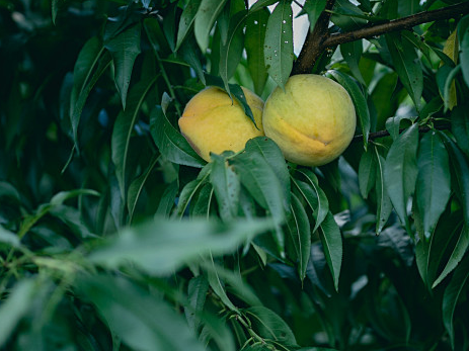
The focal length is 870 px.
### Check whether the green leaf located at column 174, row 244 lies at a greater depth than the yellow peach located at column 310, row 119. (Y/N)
N.

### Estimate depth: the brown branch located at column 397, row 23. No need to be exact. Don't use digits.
Twenty-nine inches.

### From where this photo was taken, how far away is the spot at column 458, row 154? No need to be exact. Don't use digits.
Twenty-eight inches.

